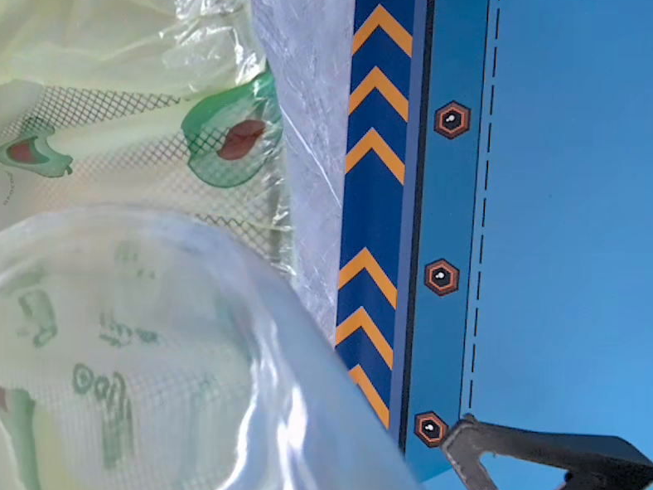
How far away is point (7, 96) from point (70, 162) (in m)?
0.041

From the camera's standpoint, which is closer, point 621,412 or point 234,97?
point 234,97

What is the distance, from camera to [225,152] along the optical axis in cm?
19.9

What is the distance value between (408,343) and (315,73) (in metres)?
0.389

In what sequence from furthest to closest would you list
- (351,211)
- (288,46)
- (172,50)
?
(351,211)
(288,46)
(172,50)

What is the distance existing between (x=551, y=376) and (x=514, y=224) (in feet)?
0.572

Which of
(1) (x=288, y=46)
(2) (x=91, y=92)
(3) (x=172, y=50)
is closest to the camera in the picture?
(3) (x=172, y=50)

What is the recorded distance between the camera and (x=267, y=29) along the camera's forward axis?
629mm

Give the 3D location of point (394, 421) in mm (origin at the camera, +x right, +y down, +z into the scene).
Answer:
(85, 237, 907)

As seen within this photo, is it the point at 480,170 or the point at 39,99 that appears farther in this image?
the point at 480,170

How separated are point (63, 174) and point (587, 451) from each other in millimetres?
243

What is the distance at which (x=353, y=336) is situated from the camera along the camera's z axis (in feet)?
3.054

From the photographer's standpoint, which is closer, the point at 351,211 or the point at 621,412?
the point at 621,412

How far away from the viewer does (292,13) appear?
66.8 centimetres

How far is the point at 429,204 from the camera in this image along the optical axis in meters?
0.864

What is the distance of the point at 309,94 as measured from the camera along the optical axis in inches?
28.23

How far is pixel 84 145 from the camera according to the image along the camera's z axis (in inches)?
8.64

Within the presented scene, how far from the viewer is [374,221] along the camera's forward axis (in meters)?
0.902

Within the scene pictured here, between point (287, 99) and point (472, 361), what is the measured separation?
1.355 feet

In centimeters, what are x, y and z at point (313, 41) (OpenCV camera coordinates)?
(-1.8, -23.5, 71.4)

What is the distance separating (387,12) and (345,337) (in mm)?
460

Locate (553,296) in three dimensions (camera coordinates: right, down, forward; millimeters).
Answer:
(249, 54, 804)

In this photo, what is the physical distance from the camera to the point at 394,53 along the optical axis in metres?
0.874
